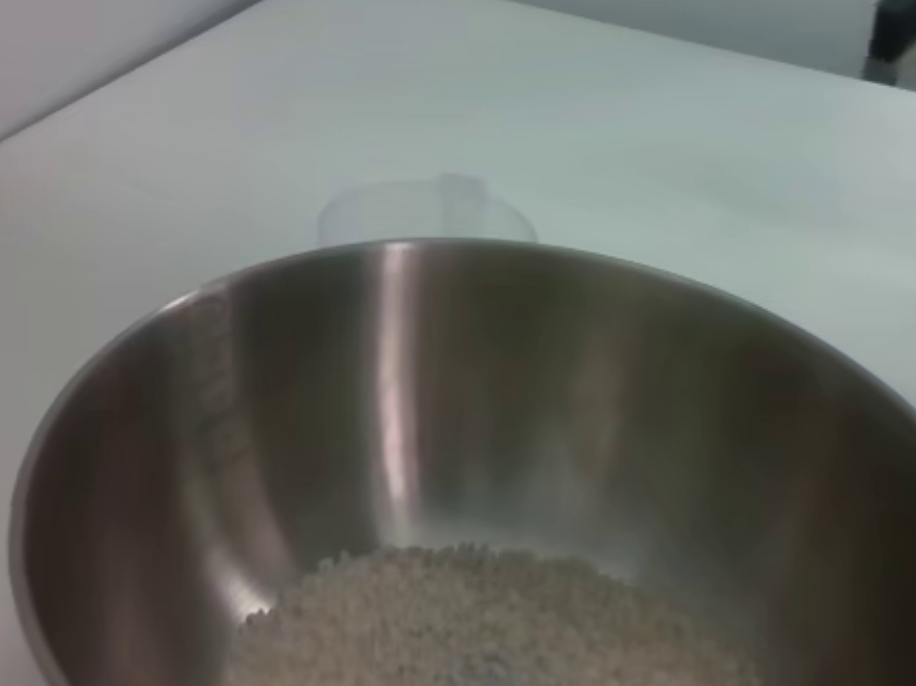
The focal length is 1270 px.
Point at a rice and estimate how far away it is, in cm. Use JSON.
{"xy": [414, 659], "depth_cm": 34.8}
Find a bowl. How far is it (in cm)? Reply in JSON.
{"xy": [355, 399], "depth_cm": 37.2}
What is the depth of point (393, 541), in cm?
37.9
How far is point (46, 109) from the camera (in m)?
0.617
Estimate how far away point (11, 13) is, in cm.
57.4
